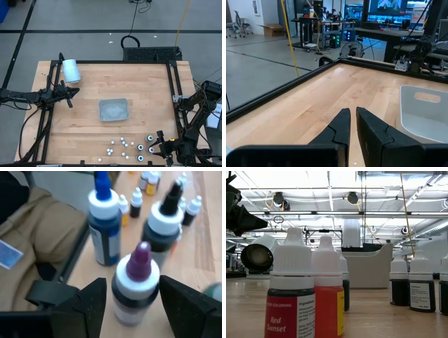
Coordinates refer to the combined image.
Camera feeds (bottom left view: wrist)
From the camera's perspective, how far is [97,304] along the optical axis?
78mm

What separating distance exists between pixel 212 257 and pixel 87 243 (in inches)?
7.18

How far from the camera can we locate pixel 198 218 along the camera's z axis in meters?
0.253

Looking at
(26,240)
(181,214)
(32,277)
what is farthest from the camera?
(26,240)

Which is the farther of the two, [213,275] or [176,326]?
[213,275]

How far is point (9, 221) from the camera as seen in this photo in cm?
47.4

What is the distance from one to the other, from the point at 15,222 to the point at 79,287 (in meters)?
0.416

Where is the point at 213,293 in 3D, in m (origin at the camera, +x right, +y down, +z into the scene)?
(0.067, 0.026, 0.094)

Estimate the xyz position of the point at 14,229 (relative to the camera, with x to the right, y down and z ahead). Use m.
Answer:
(-0.303, -0.079, 0.486)

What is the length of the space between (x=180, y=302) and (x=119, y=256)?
0.134 m

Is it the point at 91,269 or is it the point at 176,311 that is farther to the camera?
the point at 91,269

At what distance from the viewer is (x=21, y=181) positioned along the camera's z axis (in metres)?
0.583

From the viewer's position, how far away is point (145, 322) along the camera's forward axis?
161 mm

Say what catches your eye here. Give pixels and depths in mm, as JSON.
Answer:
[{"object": "black-tipped bottle", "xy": [164, 219], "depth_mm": 119}, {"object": "blue-tipped bottle", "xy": [103, 222], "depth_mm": 142}]

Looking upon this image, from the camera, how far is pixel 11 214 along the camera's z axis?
1.585ft

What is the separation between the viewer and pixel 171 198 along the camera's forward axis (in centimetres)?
11.0

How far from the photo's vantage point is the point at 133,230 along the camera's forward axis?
240 mm
